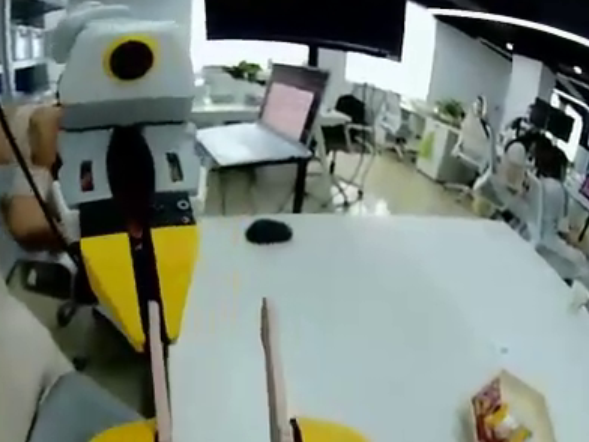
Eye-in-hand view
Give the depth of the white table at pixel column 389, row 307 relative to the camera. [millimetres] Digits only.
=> 551
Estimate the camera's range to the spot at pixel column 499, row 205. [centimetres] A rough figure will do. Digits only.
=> 222
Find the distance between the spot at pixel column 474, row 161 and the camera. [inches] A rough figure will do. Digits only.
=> 120
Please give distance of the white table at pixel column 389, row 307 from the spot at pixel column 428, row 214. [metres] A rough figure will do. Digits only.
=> 2.57
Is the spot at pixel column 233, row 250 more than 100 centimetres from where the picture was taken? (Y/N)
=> N
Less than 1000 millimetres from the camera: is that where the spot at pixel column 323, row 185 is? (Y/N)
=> N
